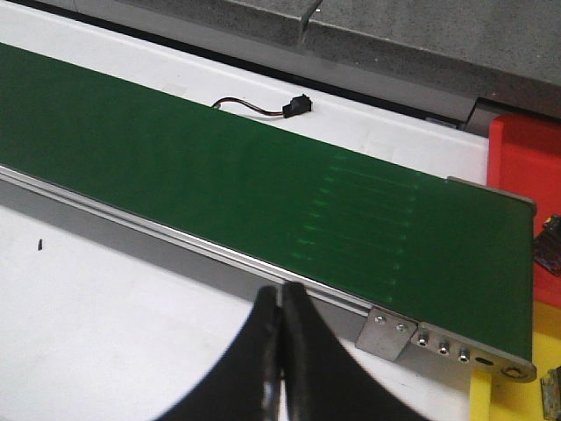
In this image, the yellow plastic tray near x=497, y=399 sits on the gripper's right.
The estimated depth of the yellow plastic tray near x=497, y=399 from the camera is 13 in.
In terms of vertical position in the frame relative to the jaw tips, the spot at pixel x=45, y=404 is further down.
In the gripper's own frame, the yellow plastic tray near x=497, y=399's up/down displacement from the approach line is 8 in down.
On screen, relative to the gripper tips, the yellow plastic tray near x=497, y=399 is lower.
